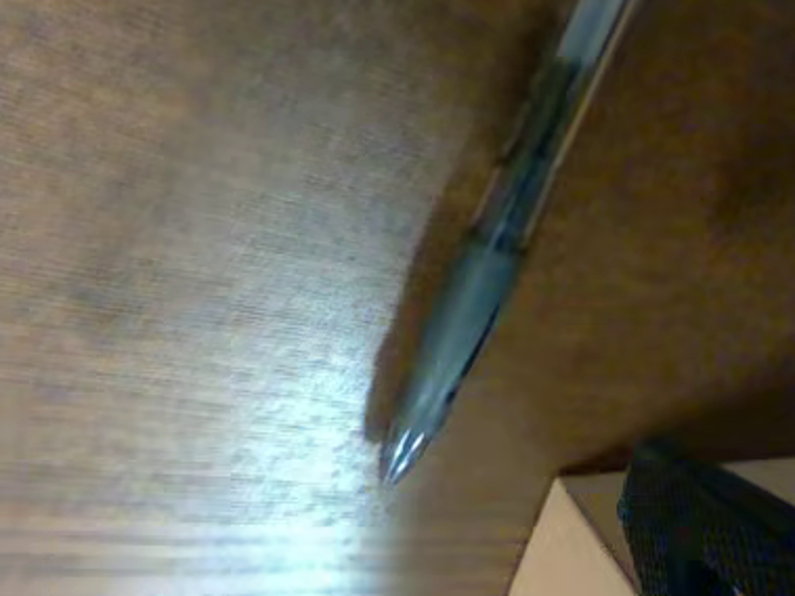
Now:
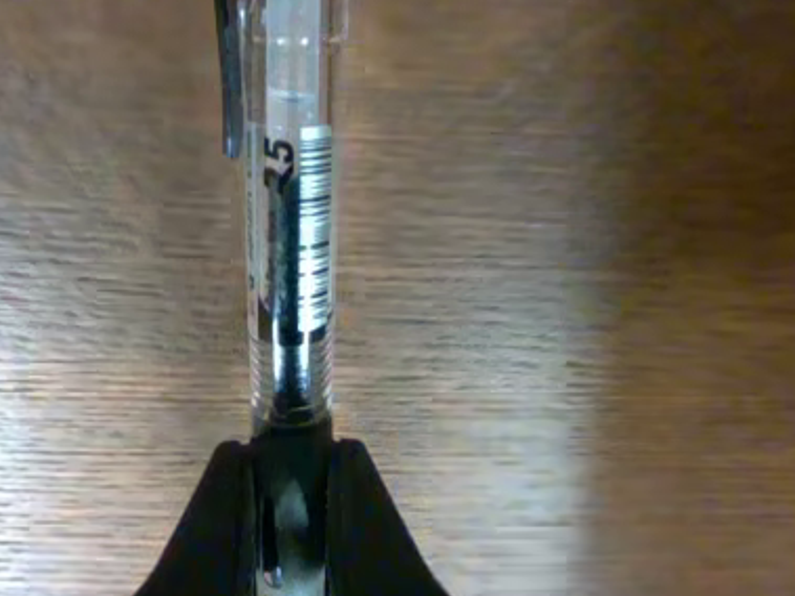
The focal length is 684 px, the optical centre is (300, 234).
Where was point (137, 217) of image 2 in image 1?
[183, 68]
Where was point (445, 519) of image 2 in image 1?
[359, 417]
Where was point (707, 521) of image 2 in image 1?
[550, 440]
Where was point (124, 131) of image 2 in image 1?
out of view
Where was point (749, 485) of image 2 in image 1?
[587, 414]
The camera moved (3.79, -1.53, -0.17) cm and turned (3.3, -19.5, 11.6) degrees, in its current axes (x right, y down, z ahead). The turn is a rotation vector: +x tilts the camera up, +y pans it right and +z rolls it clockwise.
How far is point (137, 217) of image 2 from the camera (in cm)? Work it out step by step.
Same point in image 1: (183, 68)
Lens distortion: small
Without the rotation = (183, 68) rotated by (-3.3, 19.5, -11.6) degrees = (390, 113)
Disparity in x = 390 - 137 = 253 px
Pixels from centre = 390 - 300 = 90 px
Depth = (focal length * move right - pixels from centre * move ahead) / disparity = (684 * 3.79 - 90 * (-0.17)) / 253 = (2592.36 - (-15.3)) / 253 = 2607.66 / 253 = 10.3 cm
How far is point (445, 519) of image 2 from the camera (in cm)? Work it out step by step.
Same point in image 1: (359, 417)
Lens distortion: small
Without the rotation = (359, 417) rotated by (-3.3, 19.5, -11.6) degrees = (659, 439)
Disparity in x = 659 - 445 = 214 px
Pixels from centre = 659 - 300 = 359 px
Depth = (focal length * move right - pixels from centre * move ahead) / disparity = (684 * 3.79 - 359 * (-0.17)) / 214 = (2592.36 - (-61.03)) / 214 = 2653.39 / 214 = 12.4 cm
